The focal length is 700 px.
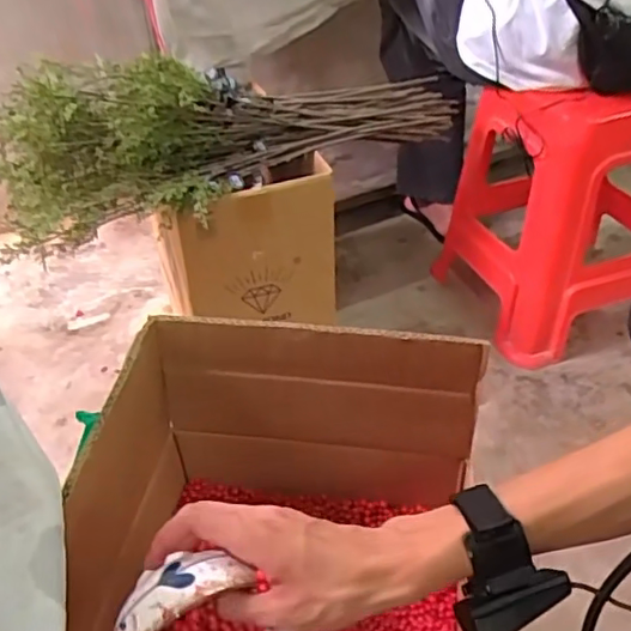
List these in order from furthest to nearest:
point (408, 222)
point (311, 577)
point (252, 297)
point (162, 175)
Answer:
1. point (408, 222)
2. point (252, 297)
3. point (162, 175)
4. point (311, 577)

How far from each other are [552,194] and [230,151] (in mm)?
566

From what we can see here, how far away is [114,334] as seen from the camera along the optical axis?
4.932 ft

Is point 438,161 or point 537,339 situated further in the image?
point 438,161

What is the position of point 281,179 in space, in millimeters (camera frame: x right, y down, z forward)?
(-53, -213, 1096)

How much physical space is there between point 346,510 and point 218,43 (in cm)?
98.7

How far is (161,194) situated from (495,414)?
0.704m

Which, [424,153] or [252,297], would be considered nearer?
[252,297]

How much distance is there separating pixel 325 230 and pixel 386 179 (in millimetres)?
740

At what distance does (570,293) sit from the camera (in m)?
1.330

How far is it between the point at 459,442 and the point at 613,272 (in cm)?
81.7

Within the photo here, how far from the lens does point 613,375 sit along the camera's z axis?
1374 mm

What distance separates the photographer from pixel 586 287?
1.335 meters

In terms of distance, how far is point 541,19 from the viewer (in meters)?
1.179

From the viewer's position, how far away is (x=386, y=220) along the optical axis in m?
1.862

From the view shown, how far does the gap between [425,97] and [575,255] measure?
0.405m

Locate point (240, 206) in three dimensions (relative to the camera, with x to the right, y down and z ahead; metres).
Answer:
(-0.113, -0.163, 1.046)

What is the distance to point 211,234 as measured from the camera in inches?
41.50

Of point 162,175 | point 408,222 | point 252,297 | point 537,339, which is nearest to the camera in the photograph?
point 162,175

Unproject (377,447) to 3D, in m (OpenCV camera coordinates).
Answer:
(0.063, 0.133, 0.702)

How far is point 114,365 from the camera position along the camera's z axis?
1.427m

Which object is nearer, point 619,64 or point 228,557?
point 228,557

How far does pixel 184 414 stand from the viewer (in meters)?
0.714
